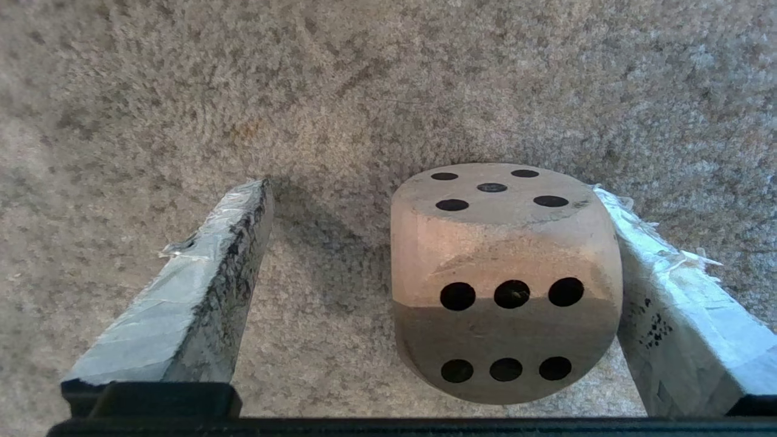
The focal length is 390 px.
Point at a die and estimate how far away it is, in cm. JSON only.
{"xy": [502, 263], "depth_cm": 8.0}
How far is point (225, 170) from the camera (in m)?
0.137
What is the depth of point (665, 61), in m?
0.117
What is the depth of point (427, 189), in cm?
10.5
